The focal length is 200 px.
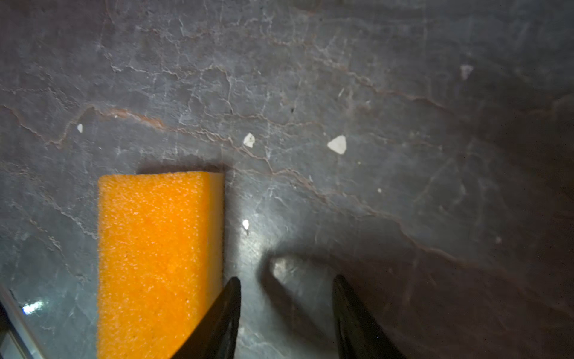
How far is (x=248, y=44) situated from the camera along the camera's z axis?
0.116 metres

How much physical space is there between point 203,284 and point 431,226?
0.353 ft

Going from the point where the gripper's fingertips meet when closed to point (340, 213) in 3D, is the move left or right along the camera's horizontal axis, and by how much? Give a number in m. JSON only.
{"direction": "right", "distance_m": 0.029}

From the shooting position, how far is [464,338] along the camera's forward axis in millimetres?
83

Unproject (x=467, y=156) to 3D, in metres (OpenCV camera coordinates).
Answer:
(0.077, -0.007, 0.085)

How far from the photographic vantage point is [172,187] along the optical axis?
0.102 meters

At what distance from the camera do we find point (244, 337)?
0.360ft

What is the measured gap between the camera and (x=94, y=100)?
0.494ft

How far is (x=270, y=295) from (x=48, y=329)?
18.8 cm

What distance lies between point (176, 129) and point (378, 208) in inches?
4.88

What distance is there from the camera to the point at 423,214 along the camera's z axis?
0.290 ft

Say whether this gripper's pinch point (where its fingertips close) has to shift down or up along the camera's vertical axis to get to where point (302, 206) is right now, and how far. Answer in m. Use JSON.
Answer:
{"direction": "up", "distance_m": 0.035}

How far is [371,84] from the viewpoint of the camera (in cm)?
9.6

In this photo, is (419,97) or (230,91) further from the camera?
(230,91)

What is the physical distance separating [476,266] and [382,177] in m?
0.049

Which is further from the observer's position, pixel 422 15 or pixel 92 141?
pixel 92 141

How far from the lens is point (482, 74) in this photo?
84 millimetres

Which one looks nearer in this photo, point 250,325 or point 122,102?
point 250,325

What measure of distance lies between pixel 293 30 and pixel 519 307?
0.496ft

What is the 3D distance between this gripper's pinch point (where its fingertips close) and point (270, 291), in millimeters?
15

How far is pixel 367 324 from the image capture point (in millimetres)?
66

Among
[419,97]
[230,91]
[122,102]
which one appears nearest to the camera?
[419,97]

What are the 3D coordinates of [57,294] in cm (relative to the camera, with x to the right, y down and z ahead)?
(-17.3, 8.6, 15.4)

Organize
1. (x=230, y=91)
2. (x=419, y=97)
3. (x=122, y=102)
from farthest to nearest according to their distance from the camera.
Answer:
(x=122, y=102), (x=230, y=91), (x=419, y=97)

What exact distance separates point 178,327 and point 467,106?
0.162 metres

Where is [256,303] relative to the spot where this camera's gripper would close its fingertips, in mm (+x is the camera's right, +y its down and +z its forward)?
(-13, 15, 14)

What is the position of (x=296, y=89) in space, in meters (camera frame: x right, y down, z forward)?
(0.007, -0.042, 0.107)
